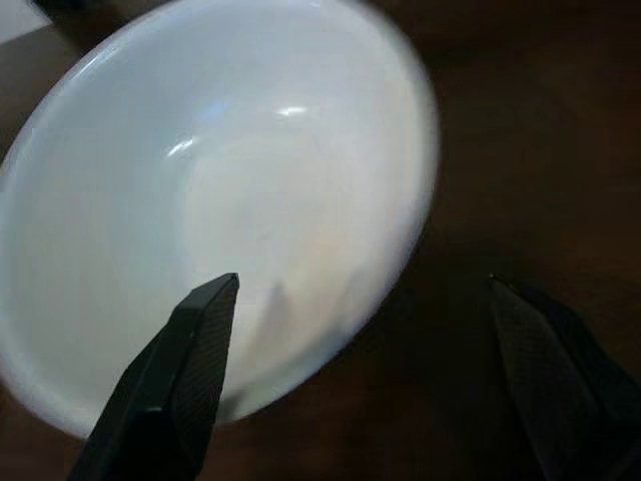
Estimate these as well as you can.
[request] So how far away from us is the white bowl located at 249,199 in this picture? Answer in millimeters.
[reply] 168
[request] So how far away from us is the surface at 173,15 in this picture? Answer in millimeters.
[reply] 171
[request] So how far away from us is the surface at 137,128 in this picture? Answer in millimeters.
[reply] 185
[request] So how far away from us is the surface at 341,223 in this picture? Answer in millimeters.
[reply] 141
